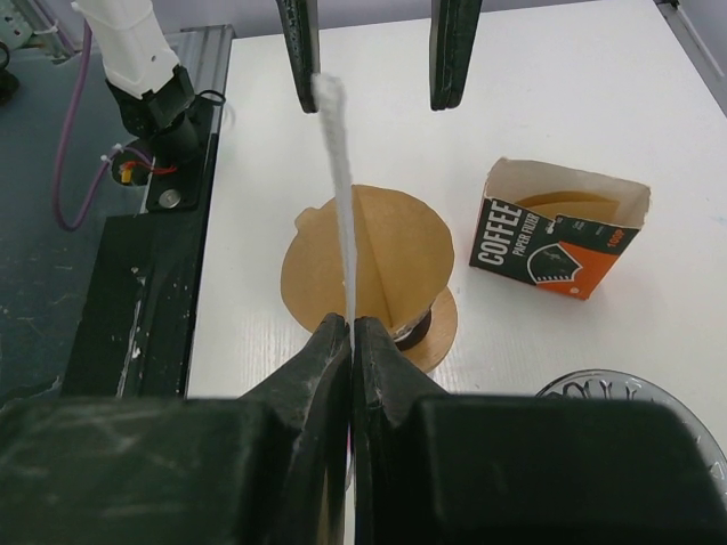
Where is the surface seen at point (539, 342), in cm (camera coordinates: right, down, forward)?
(18.5, 7.4, 47.2)

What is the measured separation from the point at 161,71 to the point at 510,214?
0.402m

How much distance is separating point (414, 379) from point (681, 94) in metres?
0.741

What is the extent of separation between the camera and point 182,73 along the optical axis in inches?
20.17

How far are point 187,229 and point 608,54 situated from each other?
0.665m

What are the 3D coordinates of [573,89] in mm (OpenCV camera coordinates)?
(304, -265, 642)

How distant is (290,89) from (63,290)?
0.422 m

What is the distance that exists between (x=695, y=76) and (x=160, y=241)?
30.57 inches

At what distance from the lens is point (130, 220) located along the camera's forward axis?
1.912ft

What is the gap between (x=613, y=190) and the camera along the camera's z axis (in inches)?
16.18

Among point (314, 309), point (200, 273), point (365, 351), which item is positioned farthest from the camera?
point (200, 273)

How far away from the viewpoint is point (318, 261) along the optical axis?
0.949 ft

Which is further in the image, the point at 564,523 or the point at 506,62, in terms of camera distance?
the point at 506,62

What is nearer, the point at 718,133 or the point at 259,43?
the point at 718,133

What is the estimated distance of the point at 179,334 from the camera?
0.505 meters

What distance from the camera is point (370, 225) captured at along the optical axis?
311mm

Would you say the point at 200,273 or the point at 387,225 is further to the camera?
the point at 200,273

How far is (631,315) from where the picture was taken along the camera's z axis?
0.478 m

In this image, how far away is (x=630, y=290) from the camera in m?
0.492

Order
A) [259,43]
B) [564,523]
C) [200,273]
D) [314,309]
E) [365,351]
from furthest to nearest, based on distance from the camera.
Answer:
[259,43] > [200,273] > [314,309] > [365,351] > [564,523]

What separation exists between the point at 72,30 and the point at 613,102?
34.29 inches

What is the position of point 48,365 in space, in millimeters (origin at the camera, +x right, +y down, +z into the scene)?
(-355, 105, 498)

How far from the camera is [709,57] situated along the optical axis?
662 mm
